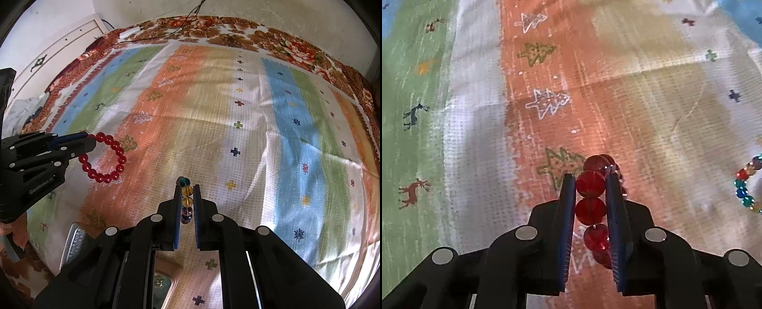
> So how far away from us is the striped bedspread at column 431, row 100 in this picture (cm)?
26.3 cm.
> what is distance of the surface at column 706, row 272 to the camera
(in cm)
6.3 cm.
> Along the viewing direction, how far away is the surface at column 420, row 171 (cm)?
22.8 cm.
